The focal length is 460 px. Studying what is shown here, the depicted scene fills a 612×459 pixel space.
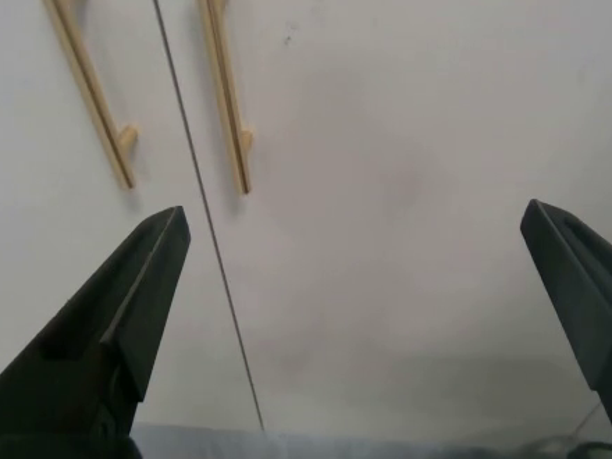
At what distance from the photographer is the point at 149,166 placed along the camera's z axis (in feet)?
1.06

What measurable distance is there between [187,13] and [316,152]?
111mm

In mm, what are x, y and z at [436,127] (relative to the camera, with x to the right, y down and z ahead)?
(80, -63, 278)

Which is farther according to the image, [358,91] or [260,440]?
[260,440]

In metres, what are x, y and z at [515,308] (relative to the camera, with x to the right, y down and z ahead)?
(0.189, 0.071, 0.400)

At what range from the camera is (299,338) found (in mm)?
471

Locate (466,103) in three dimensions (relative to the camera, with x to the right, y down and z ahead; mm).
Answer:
(95, -75, 265)

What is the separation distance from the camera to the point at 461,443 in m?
0.65

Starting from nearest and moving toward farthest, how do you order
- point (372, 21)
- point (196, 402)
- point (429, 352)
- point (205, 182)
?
1. point (372, 21)
2. point (205, 182)
3. point (429, 352)
4. point (196, 402)

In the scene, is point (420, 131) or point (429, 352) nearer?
point (420, 131)

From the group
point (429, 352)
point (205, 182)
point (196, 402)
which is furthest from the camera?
point (196, 402)

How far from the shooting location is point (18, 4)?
0.25 meters

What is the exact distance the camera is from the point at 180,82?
0.903 feet

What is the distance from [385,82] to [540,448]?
0.64 m

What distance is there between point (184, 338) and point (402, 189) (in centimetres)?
30.0

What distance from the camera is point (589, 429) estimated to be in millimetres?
582

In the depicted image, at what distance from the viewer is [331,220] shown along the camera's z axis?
34.4 centimetres

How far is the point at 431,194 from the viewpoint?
316mm

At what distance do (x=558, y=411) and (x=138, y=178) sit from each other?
22.07 inches

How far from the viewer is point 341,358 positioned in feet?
1.61

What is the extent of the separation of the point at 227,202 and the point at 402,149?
0.441ft

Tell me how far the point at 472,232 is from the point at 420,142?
0.310ft

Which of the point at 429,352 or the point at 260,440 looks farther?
the point at 260,440
